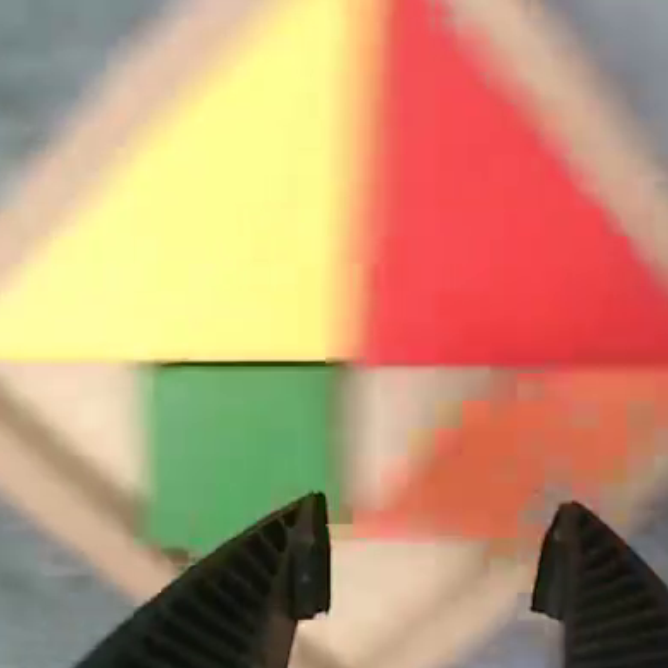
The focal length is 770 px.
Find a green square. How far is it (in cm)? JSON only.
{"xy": [237, 453], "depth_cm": 14.3}
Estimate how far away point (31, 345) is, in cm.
13.6
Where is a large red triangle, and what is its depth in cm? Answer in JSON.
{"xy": [502, 247], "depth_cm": 13.3}
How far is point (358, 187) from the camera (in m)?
0.129
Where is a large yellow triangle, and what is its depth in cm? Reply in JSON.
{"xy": [208, 247], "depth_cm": 13.2}
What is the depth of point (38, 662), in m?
0.168
